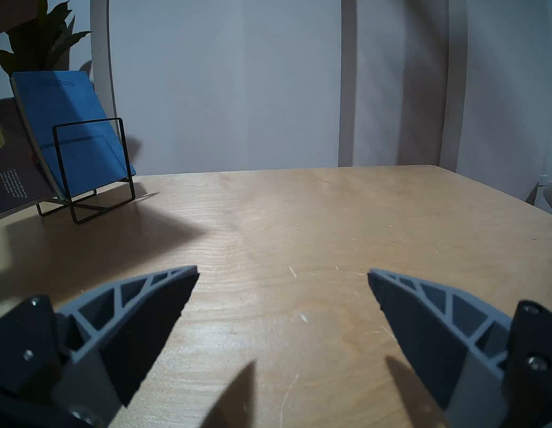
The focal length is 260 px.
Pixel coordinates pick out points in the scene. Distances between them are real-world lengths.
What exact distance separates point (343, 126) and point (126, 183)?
1.345m

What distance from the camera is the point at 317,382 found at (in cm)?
14.3

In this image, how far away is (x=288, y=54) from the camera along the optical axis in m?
1.229

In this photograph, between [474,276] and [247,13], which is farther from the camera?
[247,13]

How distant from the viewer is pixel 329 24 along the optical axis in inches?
46.54

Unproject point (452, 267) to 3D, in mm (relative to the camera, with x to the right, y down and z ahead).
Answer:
(168, 53, 234)

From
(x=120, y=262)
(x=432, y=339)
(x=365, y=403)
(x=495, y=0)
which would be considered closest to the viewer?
(x=432, y=339)

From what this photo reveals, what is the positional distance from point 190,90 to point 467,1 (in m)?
1.712

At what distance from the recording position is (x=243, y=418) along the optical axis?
4.91 inches

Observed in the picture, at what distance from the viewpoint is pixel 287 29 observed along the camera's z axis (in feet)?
3.879

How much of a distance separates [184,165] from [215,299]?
1500 mm

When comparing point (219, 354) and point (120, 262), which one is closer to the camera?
point (219, 354)

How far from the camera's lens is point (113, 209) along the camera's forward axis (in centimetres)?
40.8

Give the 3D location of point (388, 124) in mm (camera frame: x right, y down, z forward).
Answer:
(714, -563, 1578)

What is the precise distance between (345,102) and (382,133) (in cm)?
31.8

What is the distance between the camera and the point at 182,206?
408 millimetres

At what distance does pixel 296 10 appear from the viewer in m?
1.150

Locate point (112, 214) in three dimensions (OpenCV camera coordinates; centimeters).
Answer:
(-25.2, 0.2, 38.8)

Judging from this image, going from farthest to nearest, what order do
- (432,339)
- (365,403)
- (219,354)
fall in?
(219,354) > (365,403) > (432,339)

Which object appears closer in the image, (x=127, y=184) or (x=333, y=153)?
(x=127, y=184)

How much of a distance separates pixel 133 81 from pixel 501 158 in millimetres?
2373

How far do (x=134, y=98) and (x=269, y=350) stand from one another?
1675 millimetres

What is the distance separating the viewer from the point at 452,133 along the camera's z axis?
1.511m
